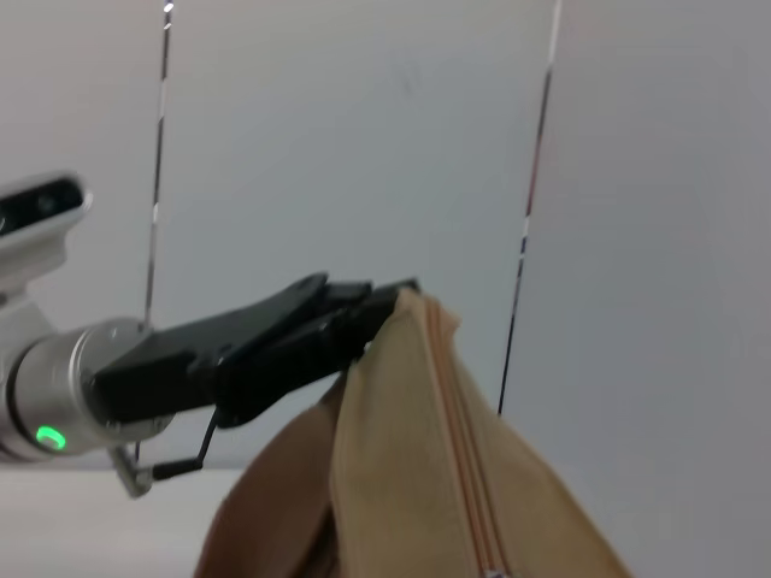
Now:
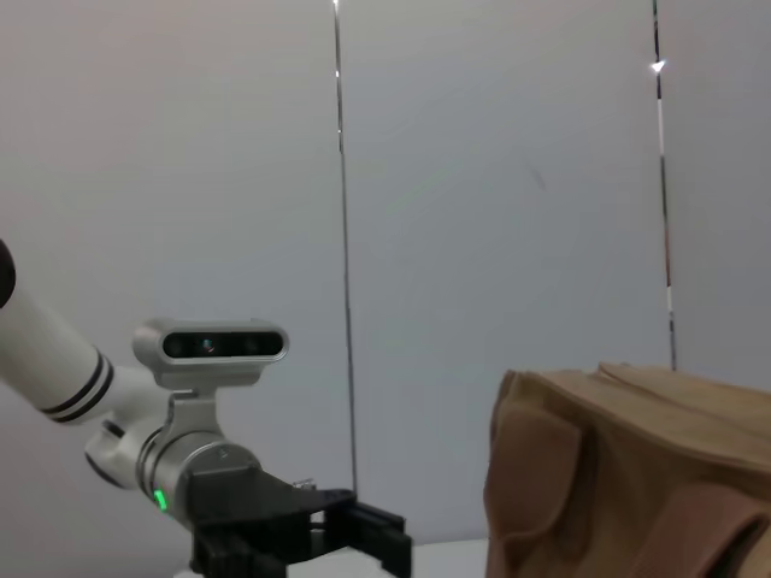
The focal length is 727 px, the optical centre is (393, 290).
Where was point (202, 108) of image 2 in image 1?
out of view
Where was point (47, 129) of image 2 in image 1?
out of view
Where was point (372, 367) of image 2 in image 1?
[179, 269]
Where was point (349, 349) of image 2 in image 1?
[154, 244]
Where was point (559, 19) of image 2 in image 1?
out of view
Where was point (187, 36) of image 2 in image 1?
out of view
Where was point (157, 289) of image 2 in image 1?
out of view
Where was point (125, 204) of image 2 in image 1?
out of view
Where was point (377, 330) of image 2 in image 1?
[190, 227]
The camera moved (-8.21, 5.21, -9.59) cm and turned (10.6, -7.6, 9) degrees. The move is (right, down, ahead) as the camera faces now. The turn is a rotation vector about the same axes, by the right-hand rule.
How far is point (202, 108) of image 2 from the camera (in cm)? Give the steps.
In image 1: out of view, so can't triangulate
Estimated depth ≈ 81.4 cm
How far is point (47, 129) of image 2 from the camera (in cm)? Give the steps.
In image 1: out of view, so can't triangulate
Estimated depth ≈ 78.7 cm
